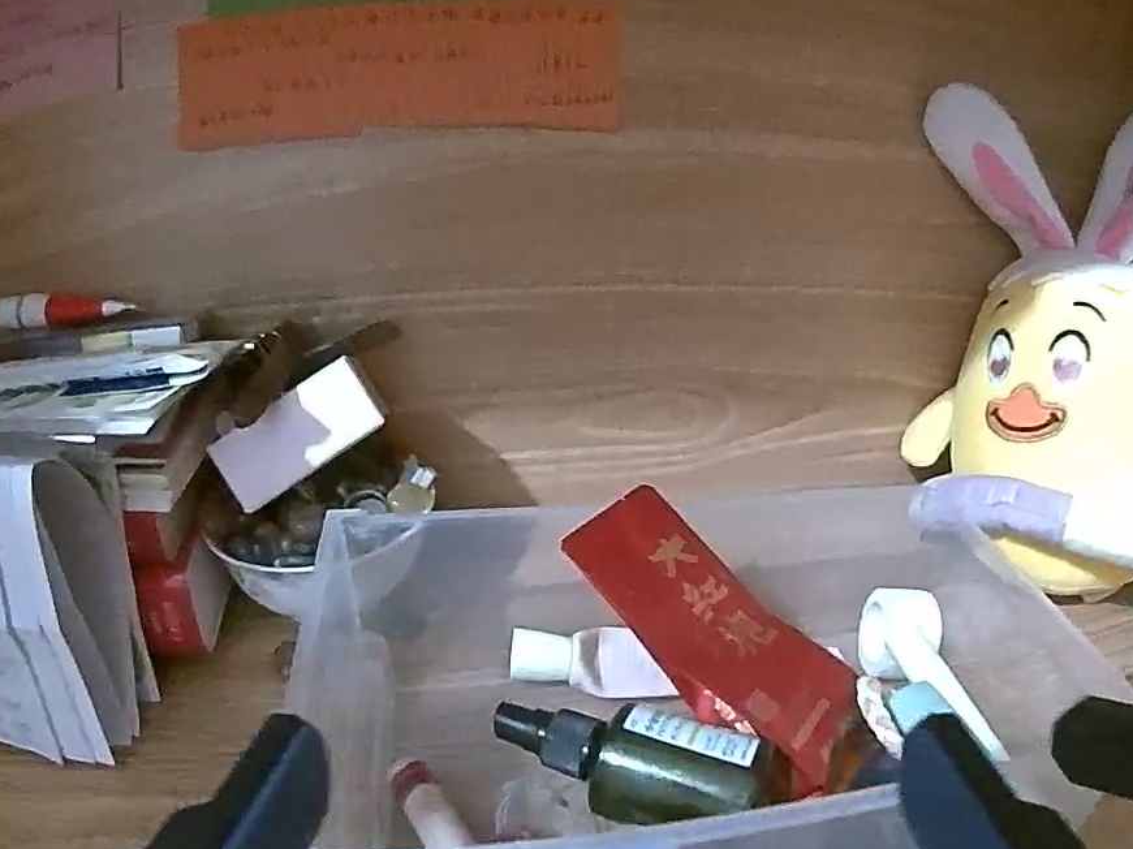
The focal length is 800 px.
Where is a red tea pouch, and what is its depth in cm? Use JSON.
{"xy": [707, 637], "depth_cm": 28.4}
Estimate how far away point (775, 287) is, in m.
0.412
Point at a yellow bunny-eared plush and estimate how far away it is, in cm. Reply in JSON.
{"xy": [1085, 448], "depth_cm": 33.0}
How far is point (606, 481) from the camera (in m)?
0.442
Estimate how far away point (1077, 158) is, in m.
0.402
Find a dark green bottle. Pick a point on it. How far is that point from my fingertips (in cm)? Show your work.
Where the fingertips would meet: pixel (613, 717), depth ≈ 13.1 cm
Dark green bottle: pixel (668, 767), depth ≈ 23.9 cm
Forward = object depth - fingertip depth = 23.9 - 13.1 = 10.8 cm
Right of the fingertips ≈ 1.7 cm
Down from the fingertips ≈ 4.5 cm
Total distance = √(forward² + right² + down²) = √(10.8² + 1.7² + 4.5²) = 11.8 cm
